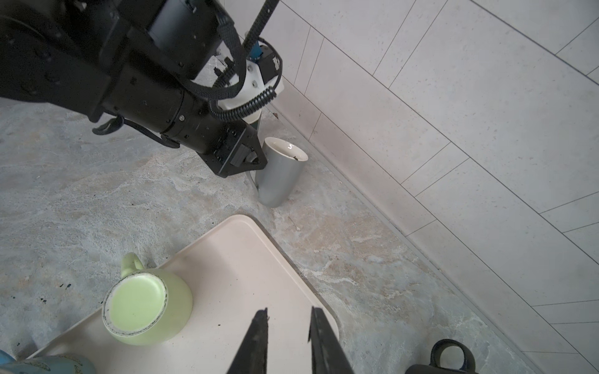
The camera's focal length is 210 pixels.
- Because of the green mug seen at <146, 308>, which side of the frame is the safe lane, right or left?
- Right
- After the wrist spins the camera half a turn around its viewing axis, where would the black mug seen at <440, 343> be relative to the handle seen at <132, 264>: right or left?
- Left
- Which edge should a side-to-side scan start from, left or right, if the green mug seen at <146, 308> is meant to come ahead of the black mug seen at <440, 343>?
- Left
